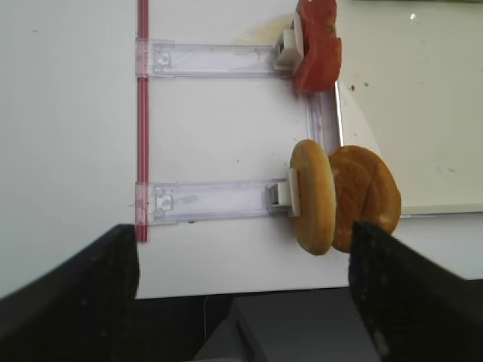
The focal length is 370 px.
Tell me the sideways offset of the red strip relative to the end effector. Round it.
3 inches to the left

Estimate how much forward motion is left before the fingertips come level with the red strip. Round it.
about 8 inches

